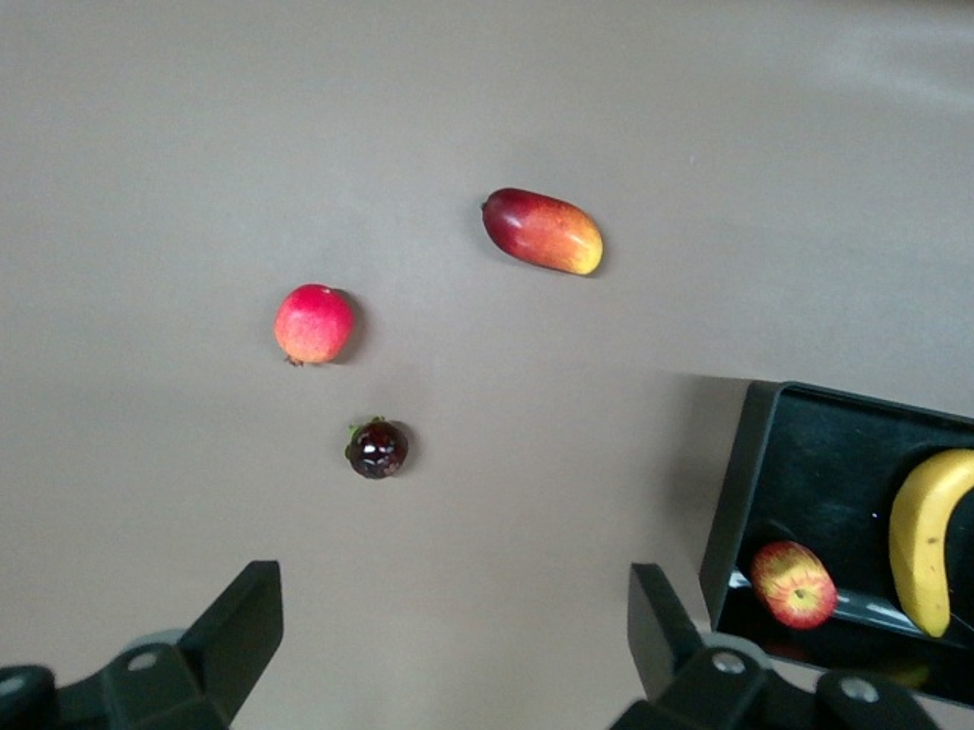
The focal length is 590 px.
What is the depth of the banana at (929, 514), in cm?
56.2
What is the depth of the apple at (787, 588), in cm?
53.9
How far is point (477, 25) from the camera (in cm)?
58.5
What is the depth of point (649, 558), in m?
0.619
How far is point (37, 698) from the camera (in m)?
0.096
